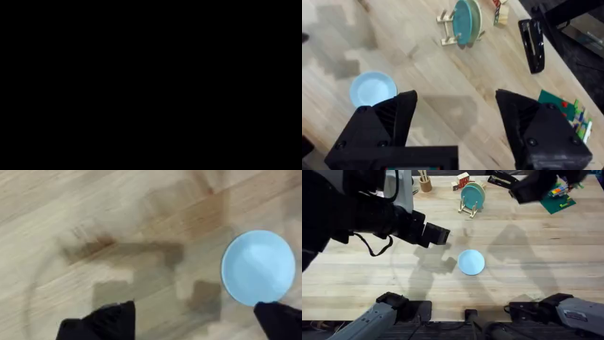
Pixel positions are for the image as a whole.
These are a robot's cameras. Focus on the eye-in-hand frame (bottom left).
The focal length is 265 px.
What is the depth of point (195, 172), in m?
0.389
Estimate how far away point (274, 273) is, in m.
0.402
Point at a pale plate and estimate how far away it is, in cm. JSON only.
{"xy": [258, 268], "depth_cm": 40.1}
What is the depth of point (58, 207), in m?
0.377
